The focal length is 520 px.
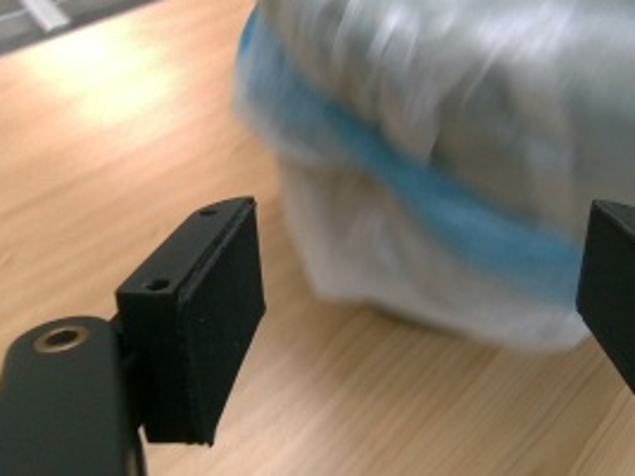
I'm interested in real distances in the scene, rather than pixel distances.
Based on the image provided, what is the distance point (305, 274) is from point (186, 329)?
0.250 metres

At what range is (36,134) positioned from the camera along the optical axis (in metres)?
0.407

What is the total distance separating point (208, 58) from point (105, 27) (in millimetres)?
104

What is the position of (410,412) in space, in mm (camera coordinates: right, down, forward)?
(50, 94, 271)

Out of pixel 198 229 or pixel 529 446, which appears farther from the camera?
pixel 529 446

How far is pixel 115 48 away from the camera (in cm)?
47.2

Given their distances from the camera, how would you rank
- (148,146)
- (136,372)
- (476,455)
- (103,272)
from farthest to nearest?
(148,146) > (103,272) > (476,455) > (136,372)

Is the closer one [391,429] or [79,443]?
[79,443]

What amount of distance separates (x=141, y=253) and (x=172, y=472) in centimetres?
13.7

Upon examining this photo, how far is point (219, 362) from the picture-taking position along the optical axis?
3.48 inches

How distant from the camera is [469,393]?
10.87 inches

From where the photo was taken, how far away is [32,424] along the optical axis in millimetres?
60

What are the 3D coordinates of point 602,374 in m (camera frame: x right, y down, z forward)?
(0.166, 0.080, 0.278)

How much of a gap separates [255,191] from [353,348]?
0.444 ft

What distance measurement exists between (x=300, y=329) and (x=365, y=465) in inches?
3.31

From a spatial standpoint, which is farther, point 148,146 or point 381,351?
point 148,146

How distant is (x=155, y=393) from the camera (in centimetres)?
8.0

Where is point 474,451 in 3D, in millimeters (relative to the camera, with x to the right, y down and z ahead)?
(82, 111, 258)

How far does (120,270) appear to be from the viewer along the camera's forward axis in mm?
333

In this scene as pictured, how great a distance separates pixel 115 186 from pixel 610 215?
1.123 feet

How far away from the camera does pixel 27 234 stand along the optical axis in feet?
1.152

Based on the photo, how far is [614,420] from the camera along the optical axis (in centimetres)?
26.2

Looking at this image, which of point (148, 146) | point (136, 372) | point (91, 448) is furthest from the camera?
point (148, 146)
